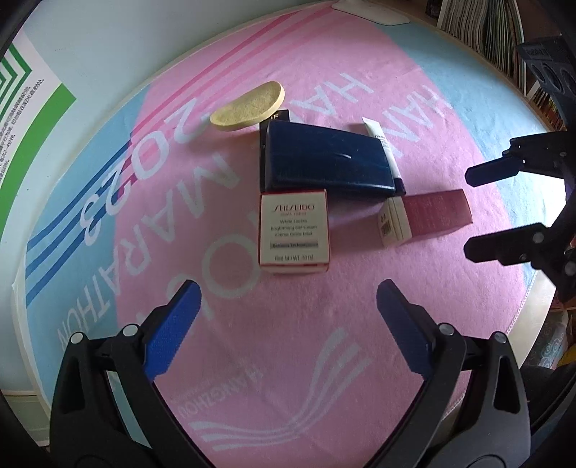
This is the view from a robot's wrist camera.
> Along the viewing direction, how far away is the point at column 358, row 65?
Approximately 221 mm.
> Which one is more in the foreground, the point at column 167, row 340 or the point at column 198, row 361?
The point at column 167, row 340.
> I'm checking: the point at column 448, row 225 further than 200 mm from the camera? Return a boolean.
False
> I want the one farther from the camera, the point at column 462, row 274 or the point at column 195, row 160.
The point at column 195, row 160.
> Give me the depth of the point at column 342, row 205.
Approximately 169 mm.
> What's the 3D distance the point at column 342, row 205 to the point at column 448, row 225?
Approximately 83 mm.
